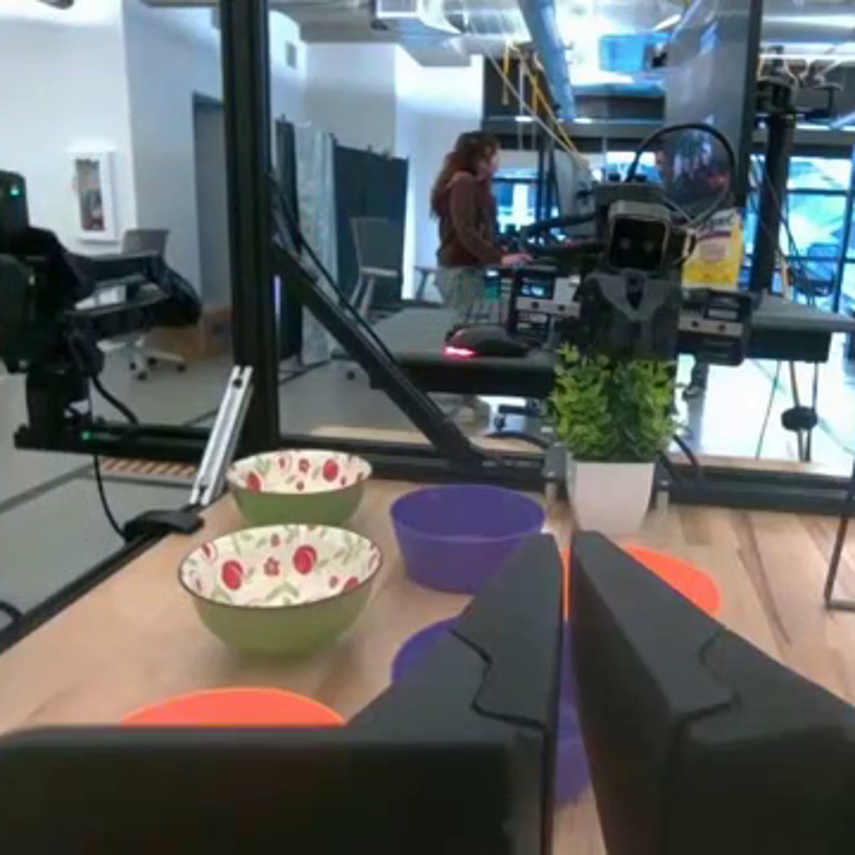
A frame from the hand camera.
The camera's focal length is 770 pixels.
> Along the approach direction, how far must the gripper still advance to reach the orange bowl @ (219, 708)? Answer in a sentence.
The axial distance from the jaws to the orange bowl @ (219, 708) is 18.2 centimetres.
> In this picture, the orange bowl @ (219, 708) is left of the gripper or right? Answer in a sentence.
To reach the orange bowl @ (219, 708), the hand has to go left.
